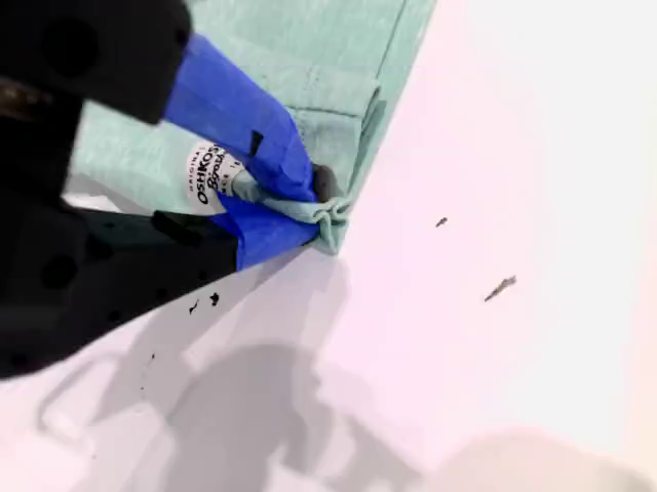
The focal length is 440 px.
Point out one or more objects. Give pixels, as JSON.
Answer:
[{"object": "white printed label", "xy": [210, 177]}, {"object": "tshirt", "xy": [319, 52]}]

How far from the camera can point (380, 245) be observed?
0.115 m

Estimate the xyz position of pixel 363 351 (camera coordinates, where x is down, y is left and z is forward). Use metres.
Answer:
(0.031, -0.003, 0.108)

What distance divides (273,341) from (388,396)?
3.4 centimetres

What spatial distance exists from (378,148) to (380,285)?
0.042 m

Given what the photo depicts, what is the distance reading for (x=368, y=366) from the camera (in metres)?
0.107

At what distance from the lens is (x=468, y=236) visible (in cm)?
10.8

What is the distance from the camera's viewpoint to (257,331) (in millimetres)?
120

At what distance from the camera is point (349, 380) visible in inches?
4.23

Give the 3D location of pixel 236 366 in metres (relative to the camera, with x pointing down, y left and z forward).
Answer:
(0.038, 0.031, 0.119)

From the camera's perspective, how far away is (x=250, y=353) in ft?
0.391

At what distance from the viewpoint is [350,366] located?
0.355 ft

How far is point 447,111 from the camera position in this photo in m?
0.120
